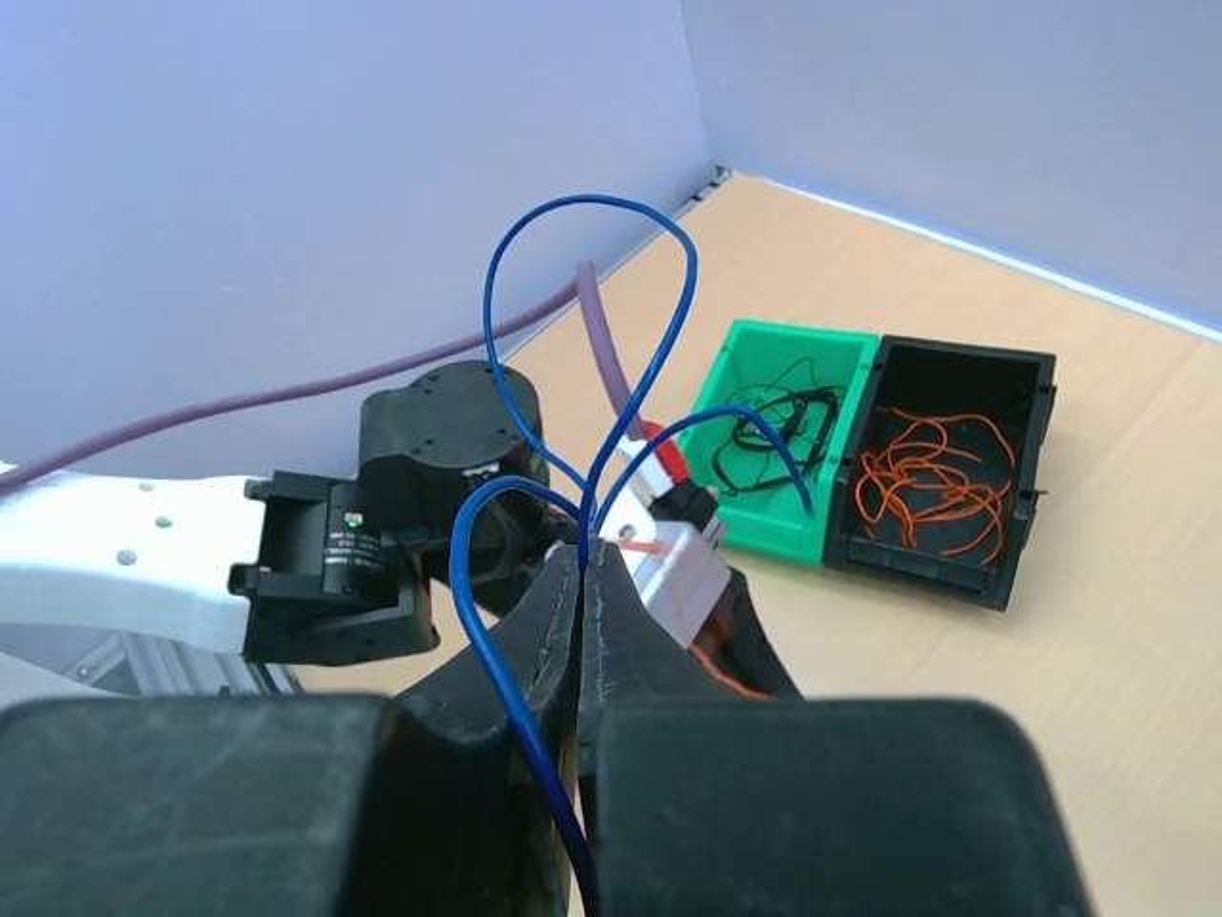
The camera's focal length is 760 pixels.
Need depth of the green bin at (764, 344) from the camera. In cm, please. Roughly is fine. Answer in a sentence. The green bin at (764, 344) lies at roughly 62 cm from the camera.
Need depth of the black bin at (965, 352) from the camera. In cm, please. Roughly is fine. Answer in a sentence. The black bin at (965, 352) lies at roughly 54 cm from the camera.
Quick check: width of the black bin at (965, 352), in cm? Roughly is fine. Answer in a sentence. From the image, the width of the black bin at (965, 352) is estimated at 12 cm.
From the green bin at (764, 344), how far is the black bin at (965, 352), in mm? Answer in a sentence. The green bin at (764, 344) and the black bin at (965, 352) sit about 151 mm from each other.
